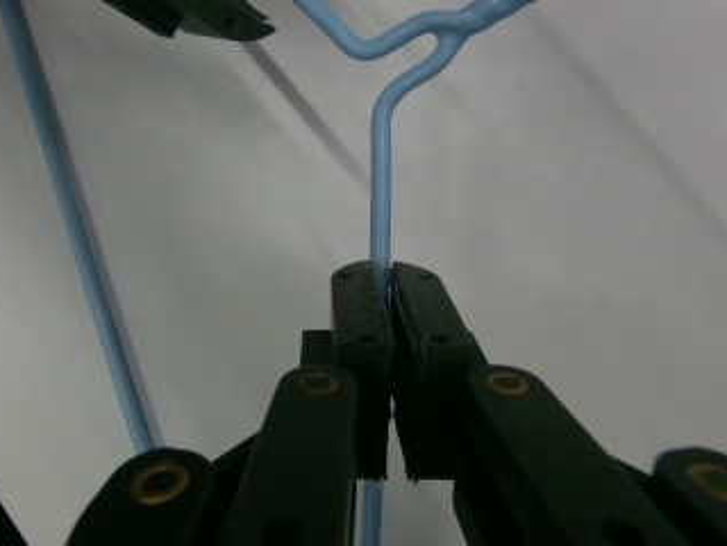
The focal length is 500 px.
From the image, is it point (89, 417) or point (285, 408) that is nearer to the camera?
point (285, 408)

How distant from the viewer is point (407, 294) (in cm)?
8.7

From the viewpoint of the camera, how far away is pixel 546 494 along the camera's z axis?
49 millimetres

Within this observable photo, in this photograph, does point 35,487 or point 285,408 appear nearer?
point 285,408

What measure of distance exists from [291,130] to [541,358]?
98mm

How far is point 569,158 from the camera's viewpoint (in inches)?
5.78

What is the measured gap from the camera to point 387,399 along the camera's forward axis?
0.07 metres

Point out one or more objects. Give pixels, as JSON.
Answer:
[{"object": "blue wire hanger", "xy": [380, 171]}]

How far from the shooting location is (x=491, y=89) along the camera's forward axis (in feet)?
0.49

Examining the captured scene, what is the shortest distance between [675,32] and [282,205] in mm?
127

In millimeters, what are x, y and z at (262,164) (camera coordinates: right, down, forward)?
(-31, -32, 147)

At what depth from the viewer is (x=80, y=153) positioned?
0.484 feet

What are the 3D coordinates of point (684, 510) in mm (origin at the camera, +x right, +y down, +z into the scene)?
(32, 24, 51)

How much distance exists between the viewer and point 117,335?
0.468 feet

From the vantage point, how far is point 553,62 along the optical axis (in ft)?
0.49

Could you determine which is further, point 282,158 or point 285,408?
point 282,158

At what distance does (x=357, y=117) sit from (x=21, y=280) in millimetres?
114

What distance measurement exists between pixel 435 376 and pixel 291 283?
0.08m
